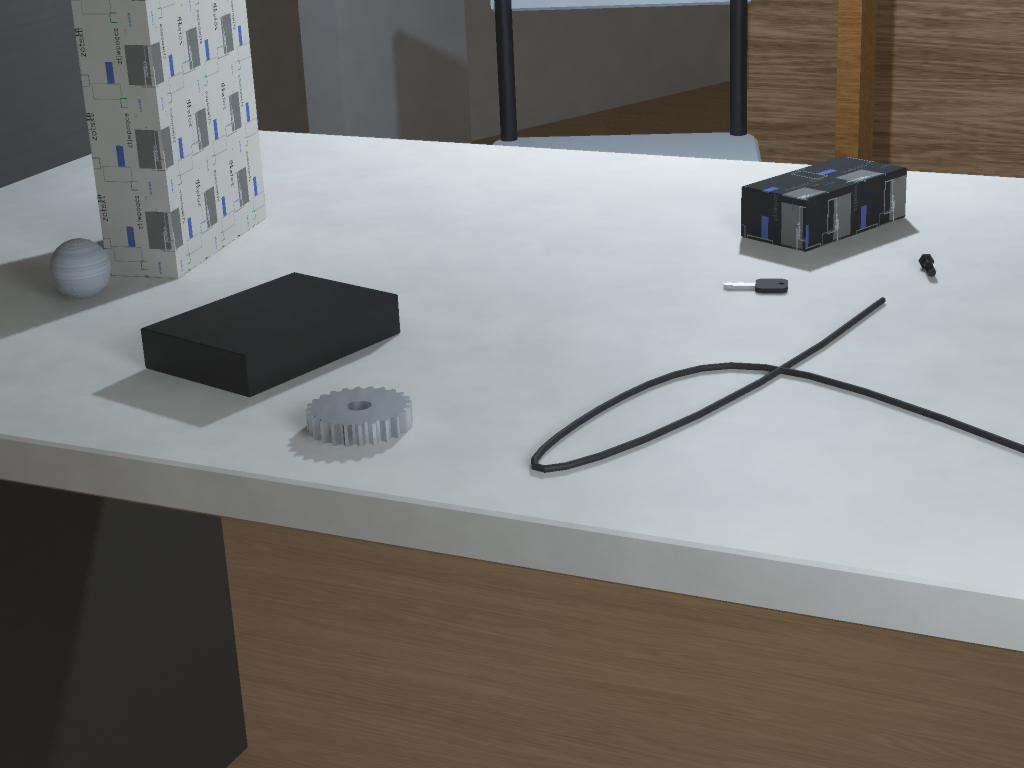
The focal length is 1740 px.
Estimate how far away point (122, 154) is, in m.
1.25
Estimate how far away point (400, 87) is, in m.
3.63
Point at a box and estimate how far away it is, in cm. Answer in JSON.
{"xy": [270, 333], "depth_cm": 106.9}
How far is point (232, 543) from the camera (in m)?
2.57
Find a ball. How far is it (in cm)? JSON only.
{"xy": [80, 268], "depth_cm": 121.7}
